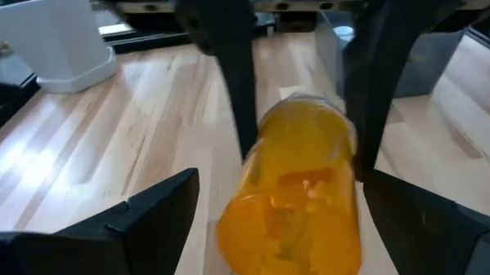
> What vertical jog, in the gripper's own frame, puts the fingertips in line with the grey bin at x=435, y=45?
Up: 5.1 cm.
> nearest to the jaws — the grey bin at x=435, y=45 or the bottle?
The bottle.
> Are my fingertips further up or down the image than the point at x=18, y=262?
Up.
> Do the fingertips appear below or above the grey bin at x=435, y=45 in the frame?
Below.
